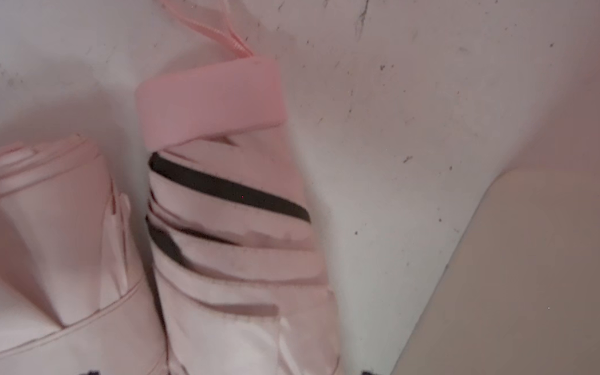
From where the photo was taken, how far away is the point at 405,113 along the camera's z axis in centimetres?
18.2

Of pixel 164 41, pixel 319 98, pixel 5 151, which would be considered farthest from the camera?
pixel 319 98

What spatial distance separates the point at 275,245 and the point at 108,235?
5.6cm

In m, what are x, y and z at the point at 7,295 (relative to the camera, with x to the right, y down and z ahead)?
(-0.083, 0.029, 0.096)

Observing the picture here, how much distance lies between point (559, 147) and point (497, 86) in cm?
4.5

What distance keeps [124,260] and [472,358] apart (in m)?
0.14

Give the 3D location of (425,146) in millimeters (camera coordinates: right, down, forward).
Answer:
(54, -18, 187)

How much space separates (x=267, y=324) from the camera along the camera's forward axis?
126 millimetres

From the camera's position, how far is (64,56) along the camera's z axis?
133 millimetres

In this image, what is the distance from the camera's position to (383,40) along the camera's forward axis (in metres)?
0.17

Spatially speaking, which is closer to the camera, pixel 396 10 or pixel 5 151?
pixel 5 151

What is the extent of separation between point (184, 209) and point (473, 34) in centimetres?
14.8

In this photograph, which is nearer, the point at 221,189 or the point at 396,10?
the point at 221,189

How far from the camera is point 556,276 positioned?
0.16 meters

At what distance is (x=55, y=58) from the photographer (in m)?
0.13

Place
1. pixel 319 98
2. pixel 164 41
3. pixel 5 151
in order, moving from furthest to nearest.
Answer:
pixel 319 98, pixel 164 41, pixel 5 151

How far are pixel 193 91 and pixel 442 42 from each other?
115mm

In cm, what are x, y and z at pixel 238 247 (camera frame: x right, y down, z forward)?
(-2.1, 1.8, 12.6)

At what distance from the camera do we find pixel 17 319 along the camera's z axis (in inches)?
3.90

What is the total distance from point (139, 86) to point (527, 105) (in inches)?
6.92

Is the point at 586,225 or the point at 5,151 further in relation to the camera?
the point at 586,225

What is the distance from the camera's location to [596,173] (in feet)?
0.72

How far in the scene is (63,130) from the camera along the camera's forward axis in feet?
0.45
